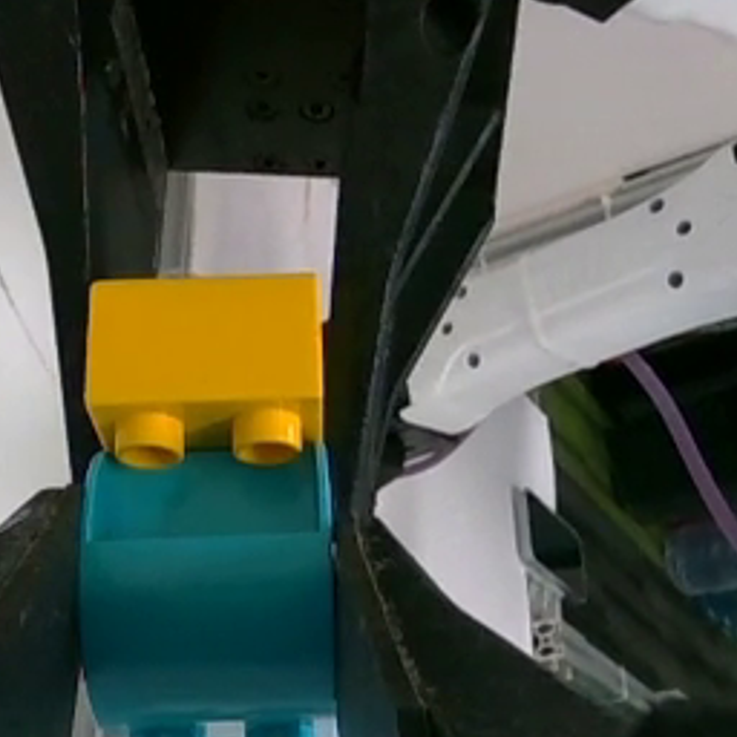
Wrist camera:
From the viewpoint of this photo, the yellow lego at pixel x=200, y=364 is 148 mm away.
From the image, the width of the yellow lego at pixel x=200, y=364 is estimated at 30 mm.
